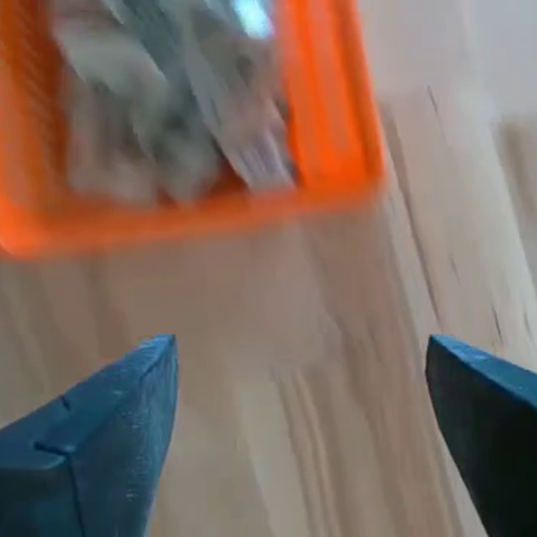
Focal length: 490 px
### How far do the arm's fingertips sit from the small square orange plastic bin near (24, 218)? Spell it out.
ten centimetres

